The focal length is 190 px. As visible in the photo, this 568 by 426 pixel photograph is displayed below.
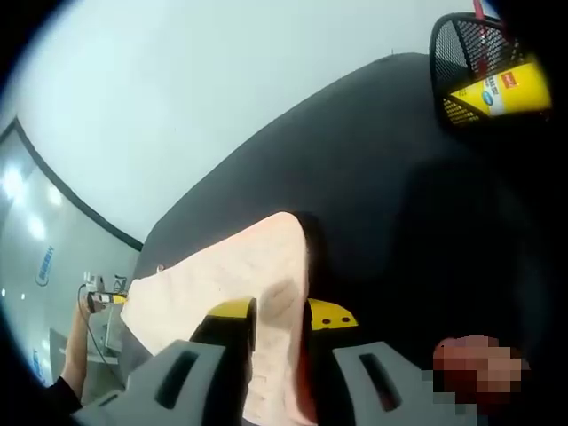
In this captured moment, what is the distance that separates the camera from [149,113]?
0.326 m

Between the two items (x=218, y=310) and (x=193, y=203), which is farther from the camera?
(x=193, y=203)

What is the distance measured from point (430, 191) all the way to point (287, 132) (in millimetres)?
230

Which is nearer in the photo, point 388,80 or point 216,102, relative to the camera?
point 388,80

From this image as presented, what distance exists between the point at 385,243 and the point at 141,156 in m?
0.628

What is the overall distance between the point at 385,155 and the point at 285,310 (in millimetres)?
135

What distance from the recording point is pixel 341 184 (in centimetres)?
14.4

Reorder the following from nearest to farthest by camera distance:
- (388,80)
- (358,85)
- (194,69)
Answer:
1. (388,80)
2. (358,85)
3. (194,69)

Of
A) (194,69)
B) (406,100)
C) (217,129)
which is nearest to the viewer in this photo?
(406,100)

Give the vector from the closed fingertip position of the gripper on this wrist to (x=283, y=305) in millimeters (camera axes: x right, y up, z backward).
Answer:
(-12, -4, 18)

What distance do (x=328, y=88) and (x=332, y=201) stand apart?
27.2 cm

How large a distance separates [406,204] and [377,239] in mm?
29

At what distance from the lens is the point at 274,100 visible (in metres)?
0.332

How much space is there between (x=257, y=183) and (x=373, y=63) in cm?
33.0

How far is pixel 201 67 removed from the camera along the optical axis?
0.860ft

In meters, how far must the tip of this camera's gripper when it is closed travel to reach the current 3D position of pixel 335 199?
0.073

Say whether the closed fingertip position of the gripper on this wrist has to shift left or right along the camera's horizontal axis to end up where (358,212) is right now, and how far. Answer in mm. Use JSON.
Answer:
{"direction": "right", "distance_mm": 39}

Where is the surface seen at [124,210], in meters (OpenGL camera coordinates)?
(-0.741, 0.010, -0.636)

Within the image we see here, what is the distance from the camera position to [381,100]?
6.64 inches

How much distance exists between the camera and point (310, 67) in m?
0.269

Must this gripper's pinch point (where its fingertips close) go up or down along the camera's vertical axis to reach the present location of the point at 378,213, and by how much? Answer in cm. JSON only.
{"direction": "up", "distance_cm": 5.5}

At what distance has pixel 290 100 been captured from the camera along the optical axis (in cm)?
33.1

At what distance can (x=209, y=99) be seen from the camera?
32.4cm

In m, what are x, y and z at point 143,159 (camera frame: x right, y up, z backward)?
(-0.434, 0.165, -0.440)

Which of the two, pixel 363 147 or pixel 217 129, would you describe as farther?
pixel 217 129

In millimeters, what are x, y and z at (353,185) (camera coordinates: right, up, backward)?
(53, 20, -134)

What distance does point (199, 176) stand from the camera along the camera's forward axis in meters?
0.502
